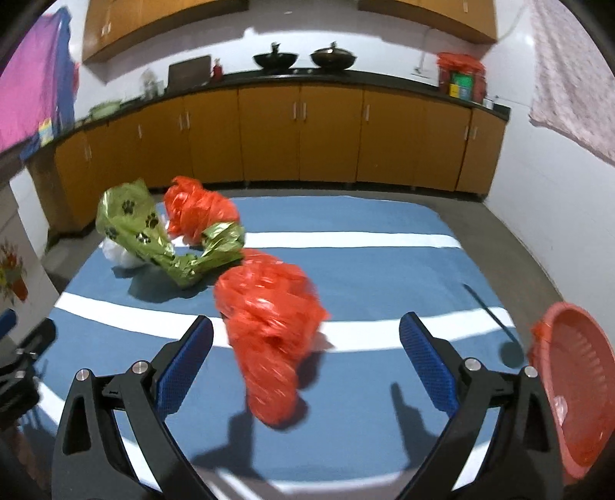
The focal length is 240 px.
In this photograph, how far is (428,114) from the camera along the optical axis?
1176mm

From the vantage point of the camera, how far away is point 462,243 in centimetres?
112.6

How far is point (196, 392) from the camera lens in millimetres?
131

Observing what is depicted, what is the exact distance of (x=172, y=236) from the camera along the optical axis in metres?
0.280

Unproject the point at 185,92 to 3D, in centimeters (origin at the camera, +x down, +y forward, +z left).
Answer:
(-99.3, 109.1, 77.1)

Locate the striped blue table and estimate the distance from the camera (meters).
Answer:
(384, 269), 0.239 meters

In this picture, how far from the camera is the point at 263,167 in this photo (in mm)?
1455

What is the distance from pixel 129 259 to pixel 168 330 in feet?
0.374

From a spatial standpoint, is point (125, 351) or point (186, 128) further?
point (186, 128)

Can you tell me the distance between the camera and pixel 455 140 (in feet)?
4.124

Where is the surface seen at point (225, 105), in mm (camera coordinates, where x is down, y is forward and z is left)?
(-880, 1178, 502)

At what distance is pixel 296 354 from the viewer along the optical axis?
12.8 centimetres

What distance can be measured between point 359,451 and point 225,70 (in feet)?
7.073

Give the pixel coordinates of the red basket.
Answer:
[573,385]

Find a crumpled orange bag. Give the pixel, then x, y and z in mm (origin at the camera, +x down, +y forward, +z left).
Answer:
[269,331], at (44, 123, 21)

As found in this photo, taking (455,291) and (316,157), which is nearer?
(455,291)

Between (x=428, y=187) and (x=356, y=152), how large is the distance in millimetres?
600

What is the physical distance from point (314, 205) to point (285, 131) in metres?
1.169

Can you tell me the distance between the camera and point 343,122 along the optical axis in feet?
4.151
